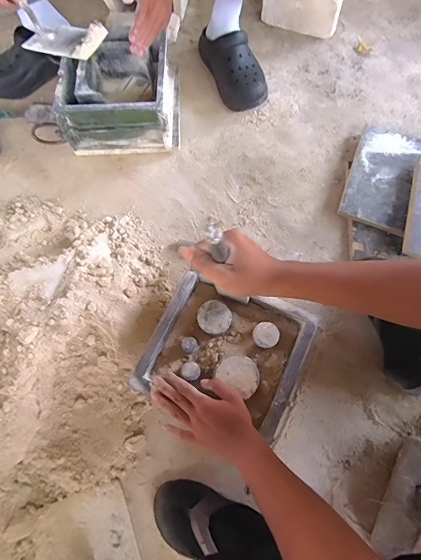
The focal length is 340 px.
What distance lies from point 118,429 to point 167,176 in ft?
1.79

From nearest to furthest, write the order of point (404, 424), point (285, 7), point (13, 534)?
1. point (13, 534)
2. point (404, 424)
3. point (285, 7)

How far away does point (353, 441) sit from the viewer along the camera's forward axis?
625 mm

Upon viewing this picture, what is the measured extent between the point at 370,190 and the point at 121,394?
0.67 meters

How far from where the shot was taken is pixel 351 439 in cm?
62.6

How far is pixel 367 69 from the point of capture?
0.86 m

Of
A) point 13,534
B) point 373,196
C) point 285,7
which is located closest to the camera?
point 13,534

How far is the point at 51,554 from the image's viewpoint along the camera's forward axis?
22.39 inches

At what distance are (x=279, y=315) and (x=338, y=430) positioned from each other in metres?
0.25

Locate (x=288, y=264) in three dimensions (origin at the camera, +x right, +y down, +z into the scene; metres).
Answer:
(0.093, -0.019, 0.401)

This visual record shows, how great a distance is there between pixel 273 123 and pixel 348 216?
294 mm

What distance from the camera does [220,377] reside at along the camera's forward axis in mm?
545

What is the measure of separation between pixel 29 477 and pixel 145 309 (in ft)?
1.17

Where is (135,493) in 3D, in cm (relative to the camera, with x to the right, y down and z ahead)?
(-13.4, 38.3, 60.2)

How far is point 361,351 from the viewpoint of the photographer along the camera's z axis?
0.67 meters

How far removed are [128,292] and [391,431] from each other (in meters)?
0.56

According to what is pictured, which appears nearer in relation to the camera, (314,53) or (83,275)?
(83,275)

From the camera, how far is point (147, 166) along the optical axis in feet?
2.56

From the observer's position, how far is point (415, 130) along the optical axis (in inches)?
32.47

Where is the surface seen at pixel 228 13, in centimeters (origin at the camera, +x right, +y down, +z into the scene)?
(3.8, -57.8, 73.1)

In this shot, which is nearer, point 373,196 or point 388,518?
point 388,518

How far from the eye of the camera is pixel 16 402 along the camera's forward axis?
564 mm

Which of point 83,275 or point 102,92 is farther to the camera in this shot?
point 102,92
